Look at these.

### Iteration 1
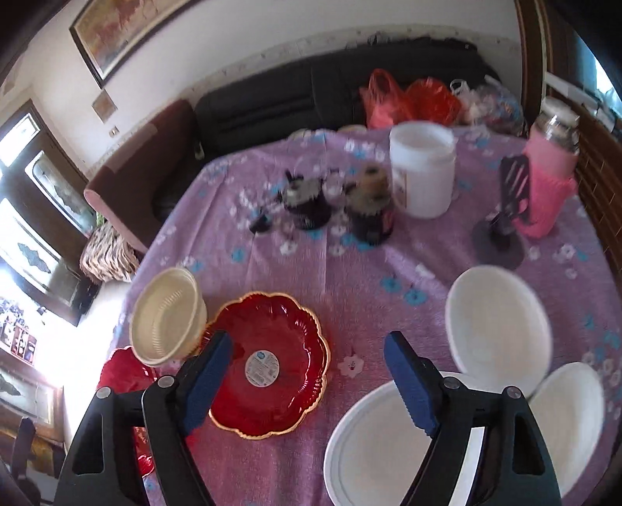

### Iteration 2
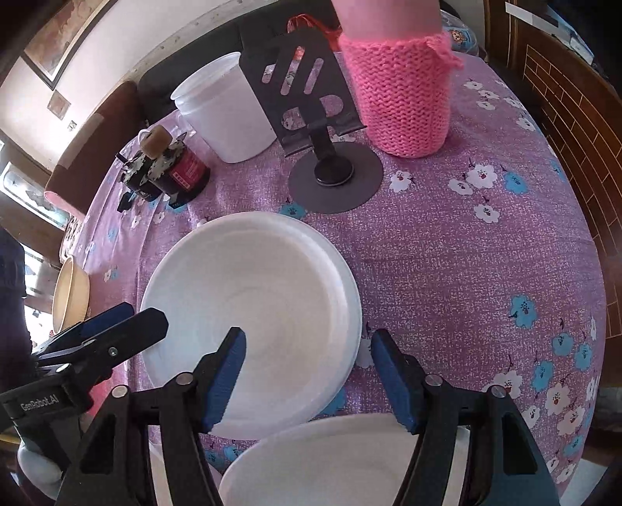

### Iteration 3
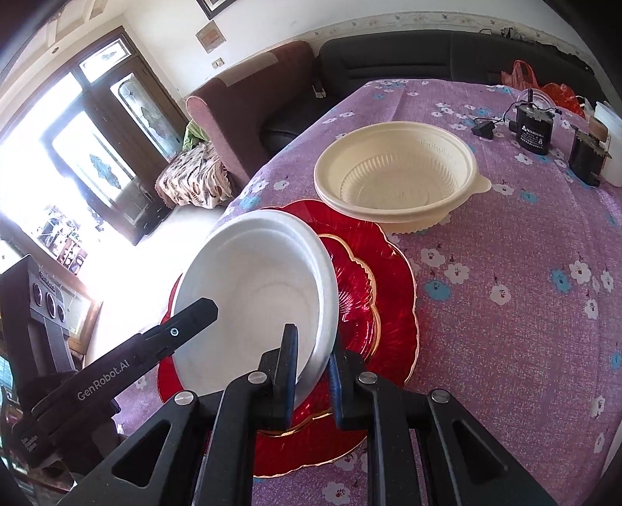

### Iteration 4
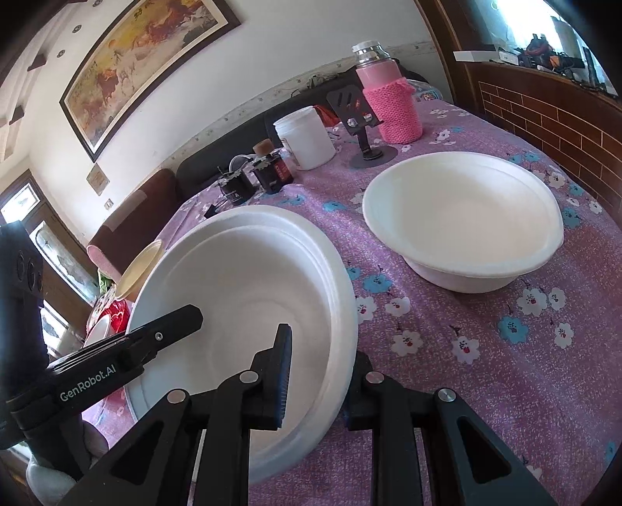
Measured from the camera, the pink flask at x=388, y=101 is 288 millimetres away.
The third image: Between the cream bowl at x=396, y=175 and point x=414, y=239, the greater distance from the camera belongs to the cream bowl at x=396, y=175.
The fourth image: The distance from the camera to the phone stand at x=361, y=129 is 319 millimetres.
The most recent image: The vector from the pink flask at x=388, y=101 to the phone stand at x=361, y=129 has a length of 67 millimetres.
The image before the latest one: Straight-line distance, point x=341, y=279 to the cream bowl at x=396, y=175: 142 millimetres.
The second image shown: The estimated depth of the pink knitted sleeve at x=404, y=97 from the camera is 117 millimetres.
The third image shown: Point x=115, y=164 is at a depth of 1937 millimetres.
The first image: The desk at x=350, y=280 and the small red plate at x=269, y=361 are 134 millimetres apart.
